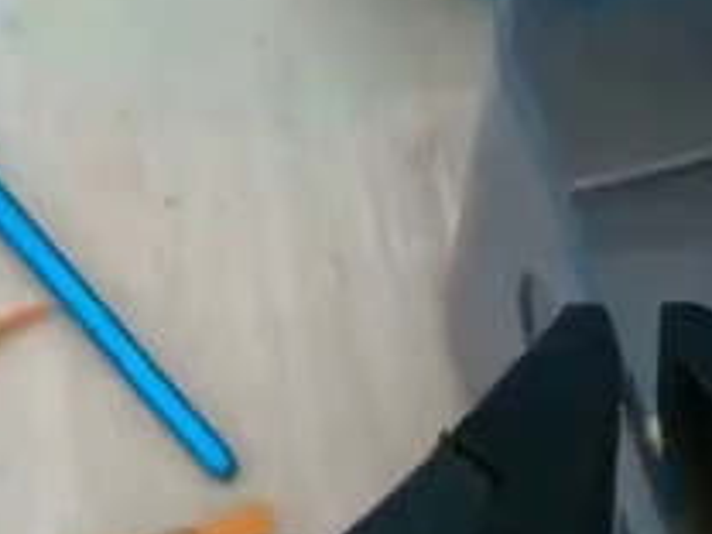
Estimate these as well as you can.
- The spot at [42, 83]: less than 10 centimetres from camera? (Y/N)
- N.
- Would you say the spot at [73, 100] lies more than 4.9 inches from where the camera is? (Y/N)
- Y.
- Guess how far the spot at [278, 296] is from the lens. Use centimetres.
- Roughly 19.8 centimetres from the viewpoint.
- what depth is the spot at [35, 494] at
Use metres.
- 0.183 metres.
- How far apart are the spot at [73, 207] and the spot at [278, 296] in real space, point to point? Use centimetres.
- 3.9 centimetres or so.
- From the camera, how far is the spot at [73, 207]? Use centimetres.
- 20.2 centimetres from the camera.
